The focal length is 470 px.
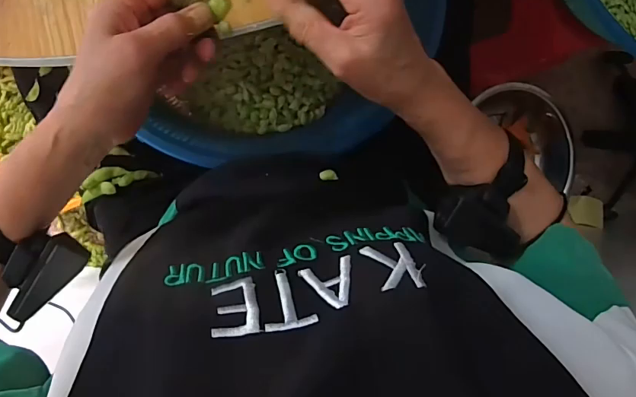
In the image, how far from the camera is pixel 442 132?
1.040ft

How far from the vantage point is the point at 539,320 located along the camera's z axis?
0.755 ft

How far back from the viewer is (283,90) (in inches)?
21.90

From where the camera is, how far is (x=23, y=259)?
0.850ft

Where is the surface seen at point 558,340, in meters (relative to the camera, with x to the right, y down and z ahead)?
(0.128, 0.074, 0.213)

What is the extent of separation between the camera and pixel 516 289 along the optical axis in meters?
0.260

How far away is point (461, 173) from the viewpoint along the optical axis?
0.346 m

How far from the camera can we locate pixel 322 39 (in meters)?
0.275

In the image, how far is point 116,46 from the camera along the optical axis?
0.755ft

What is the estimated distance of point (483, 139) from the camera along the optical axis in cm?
32.8
